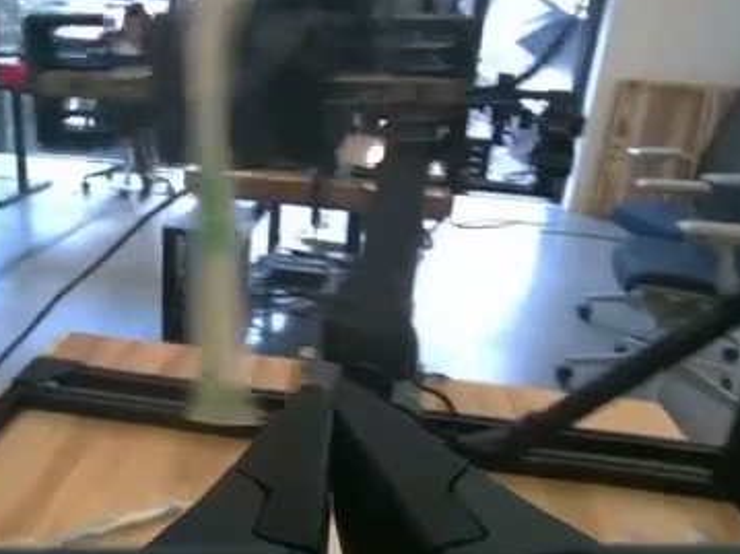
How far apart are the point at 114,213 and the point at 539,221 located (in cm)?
268.7

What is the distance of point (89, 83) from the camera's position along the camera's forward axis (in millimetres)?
261

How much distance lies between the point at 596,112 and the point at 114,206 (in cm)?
306.9

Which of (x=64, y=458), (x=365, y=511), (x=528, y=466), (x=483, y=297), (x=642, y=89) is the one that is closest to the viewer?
(x=365, y=511)

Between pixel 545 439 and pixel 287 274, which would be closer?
pixel 545 439

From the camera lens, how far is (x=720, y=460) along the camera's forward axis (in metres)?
0.69

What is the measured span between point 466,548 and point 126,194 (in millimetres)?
4738

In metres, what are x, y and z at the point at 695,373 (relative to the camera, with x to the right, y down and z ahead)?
(1.130, 0.344, 2.519)

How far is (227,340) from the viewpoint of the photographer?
21.6 cm

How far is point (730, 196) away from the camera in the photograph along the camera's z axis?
2561 mm

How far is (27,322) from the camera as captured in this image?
8.532 ft

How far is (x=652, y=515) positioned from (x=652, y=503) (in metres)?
0.02

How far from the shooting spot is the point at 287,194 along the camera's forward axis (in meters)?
1.84

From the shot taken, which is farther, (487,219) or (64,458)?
(487,219)

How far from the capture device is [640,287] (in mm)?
2336

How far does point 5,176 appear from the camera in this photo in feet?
14.30

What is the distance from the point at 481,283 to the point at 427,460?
3.38m

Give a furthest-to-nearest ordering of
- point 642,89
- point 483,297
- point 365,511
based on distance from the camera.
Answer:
point 642,89
point 483,297
point 365,511

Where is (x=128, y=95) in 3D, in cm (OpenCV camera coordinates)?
(-9.8, -7.4, 26.2)

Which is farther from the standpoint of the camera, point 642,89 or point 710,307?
point 642,89

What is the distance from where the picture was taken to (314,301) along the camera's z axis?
265.7 centimetres

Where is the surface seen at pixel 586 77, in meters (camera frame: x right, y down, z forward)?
(1.285, -1.209, 4.288)

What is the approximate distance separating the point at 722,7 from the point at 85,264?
3812 mm
